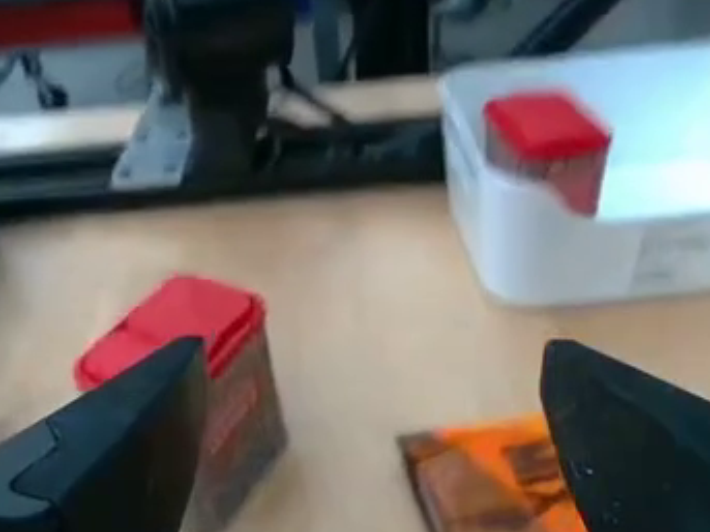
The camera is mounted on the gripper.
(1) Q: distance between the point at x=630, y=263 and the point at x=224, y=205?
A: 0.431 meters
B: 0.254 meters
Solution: B
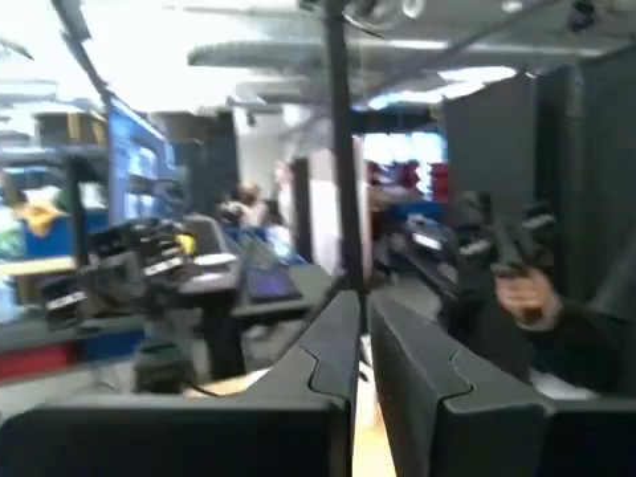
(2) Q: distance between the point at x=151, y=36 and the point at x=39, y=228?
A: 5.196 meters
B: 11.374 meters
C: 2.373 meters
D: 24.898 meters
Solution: C
